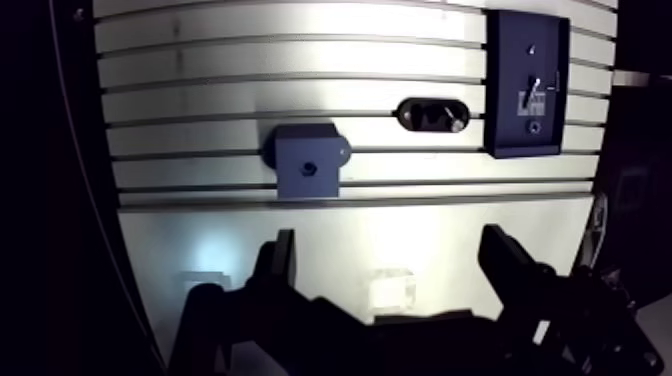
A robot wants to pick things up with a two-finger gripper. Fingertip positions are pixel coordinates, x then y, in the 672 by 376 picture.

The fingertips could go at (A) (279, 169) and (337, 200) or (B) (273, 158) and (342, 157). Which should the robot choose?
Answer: B

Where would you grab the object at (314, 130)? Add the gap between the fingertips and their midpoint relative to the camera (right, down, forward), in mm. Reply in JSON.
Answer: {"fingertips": [[271, 160], [343, 158]], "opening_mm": 90, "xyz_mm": [-17, -40, 475]}

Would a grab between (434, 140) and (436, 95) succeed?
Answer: Yes

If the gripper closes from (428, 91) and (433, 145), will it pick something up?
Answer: Yes

